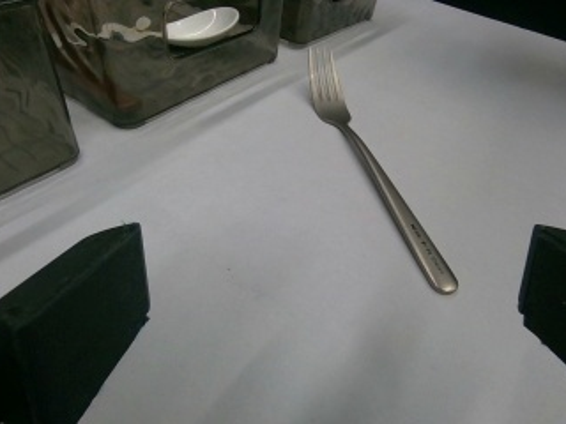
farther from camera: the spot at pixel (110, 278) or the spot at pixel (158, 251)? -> the spot at pixel (158, 251)
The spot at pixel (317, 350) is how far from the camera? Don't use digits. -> fourteen centimetres
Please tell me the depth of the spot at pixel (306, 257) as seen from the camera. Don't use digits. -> eighteen centimetres
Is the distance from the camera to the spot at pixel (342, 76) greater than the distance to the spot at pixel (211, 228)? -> yes
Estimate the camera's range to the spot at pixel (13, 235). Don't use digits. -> sixteen centimetres
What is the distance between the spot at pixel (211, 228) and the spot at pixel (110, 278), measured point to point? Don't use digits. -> eleven centimetres
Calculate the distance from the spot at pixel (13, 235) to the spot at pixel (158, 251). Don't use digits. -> six centimetres
